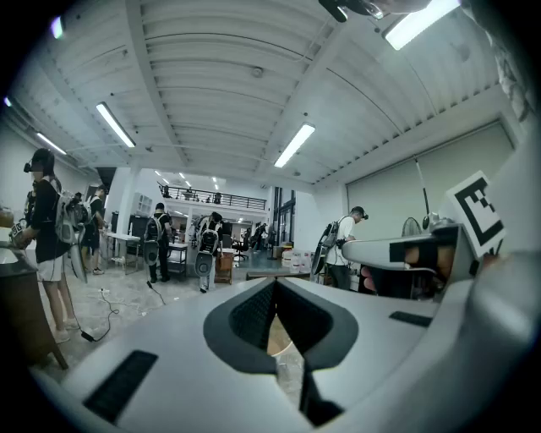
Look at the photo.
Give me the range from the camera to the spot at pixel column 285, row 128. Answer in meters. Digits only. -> 1.85
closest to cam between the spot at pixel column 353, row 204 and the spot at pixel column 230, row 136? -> spot at pixel column 230, row 136
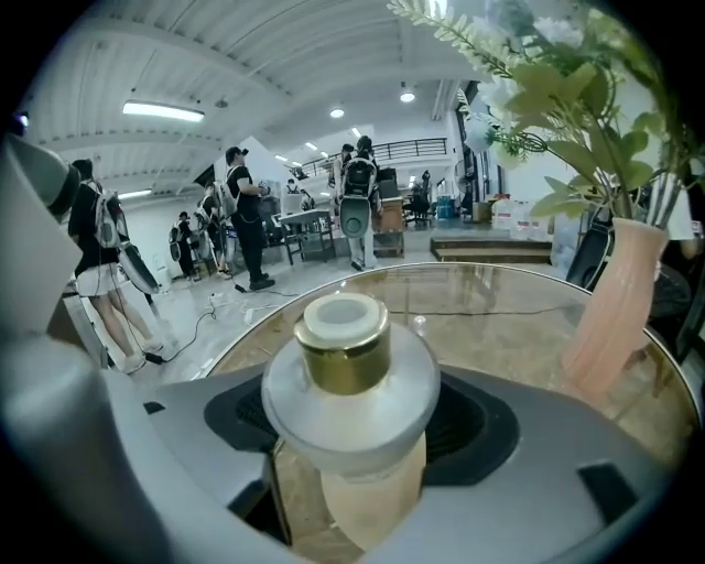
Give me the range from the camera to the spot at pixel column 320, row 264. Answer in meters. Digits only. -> 2.31
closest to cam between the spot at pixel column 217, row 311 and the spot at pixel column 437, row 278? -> spot at pixel column 437, row 278
